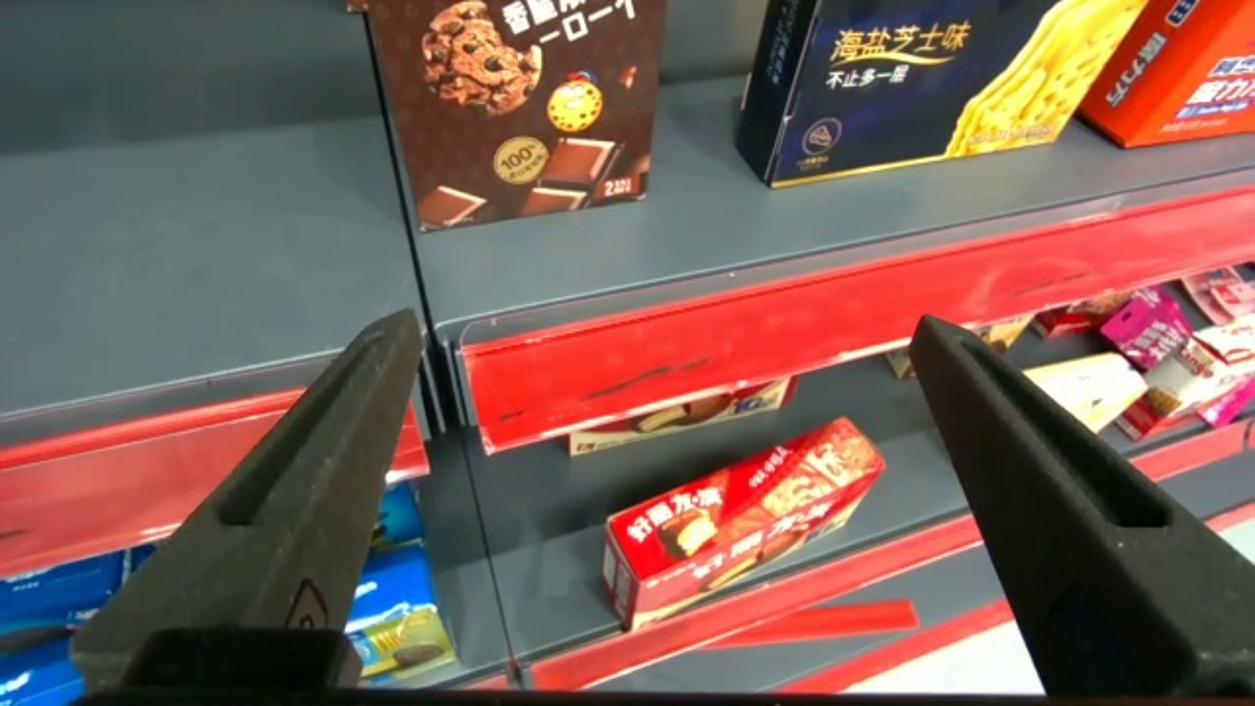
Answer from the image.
Prompt: From the camera's point of view, which is nearer: the red strip at (891, 620) or the brown box at (520, 77)?
Response: brown box

Prompt: How long does the red snack box at (687, 540) measure from end to end? (Unit: millimetres) Leave out the unit.
Response: 241

Prompt: How long would a straight line from the brown box at (520, 77) to the red strip at (891, 620) be? (Unit: millimetres) Leave out the unit.
Response: 744

